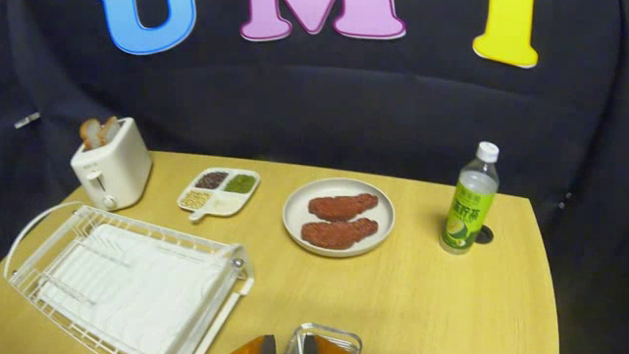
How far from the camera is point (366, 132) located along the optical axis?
0.726 m

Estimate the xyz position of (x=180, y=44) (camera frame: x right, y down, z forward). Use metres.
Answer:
(-0.312, -0.377, 0.667)

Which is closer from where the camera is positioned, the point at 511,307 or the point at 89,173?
the point at 511,307

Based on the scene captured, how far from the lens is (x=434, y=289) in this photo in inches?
17.12

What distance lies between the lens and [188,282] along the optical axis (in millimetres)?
448

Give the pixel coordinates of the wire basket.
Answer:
[330, 333]

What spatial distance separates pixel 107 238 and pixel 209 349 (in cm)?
35.9

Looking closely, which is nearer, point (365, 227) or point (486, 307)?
point (486, 307)

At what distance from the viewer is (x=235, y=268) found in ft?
1.393

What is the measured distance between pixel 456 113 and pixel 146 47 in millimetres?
764

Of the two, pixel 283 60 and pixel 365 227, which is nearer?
pixel 365 227

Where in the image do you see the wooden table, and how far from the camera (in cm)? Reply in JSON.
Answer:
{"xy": [433, 319], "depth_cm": 39.1}

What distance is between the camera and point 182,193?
654 mm

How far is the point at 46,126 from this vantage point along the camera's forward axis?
89.1cm

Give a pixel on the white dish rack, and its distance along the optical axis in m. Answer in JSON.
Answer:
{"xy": [129, 288], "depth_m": 0.436}

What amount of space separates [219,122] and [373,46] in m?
0.431

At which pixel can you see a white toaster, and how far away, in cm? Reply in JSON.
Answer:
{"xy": [111, 165], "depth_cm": 57.1}

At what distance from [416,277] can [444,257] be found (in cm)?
6.9

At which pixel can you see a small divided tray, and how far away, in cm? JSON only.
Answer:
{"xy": [219, 191], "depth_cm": 65.0}

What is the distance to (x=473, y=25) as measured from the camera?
52.4 centimetres

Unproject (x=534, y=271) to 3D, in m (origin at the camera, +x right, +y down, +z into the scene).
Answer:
(0.388, 0.171, 0.441)

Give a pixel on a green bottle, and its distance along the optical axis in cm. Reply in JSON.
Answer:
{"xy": [470, 201], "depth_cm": 43.5}

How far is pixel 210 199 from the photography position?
2.073 feet
